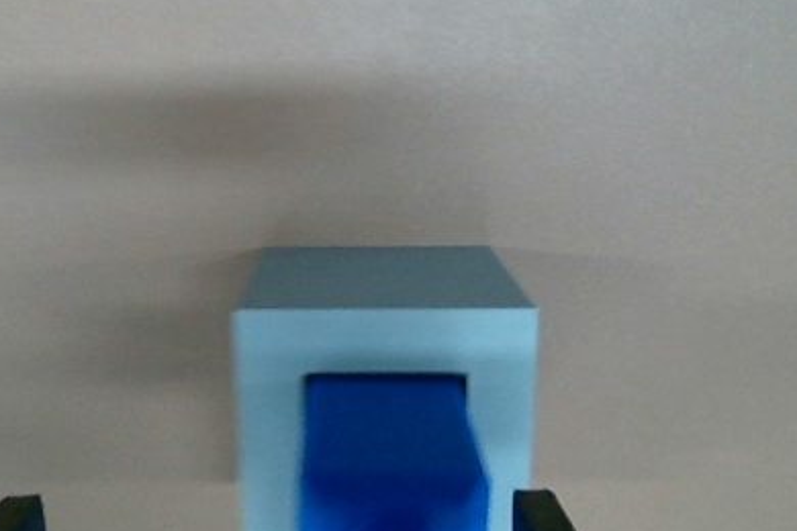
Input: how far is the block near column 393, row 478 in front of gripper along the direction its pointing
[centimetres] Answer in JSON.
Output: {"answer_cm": 3.2}
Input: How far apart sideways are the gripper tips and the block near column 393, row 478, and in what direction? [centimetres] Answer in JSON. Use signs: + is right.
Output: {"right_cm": 2.3}
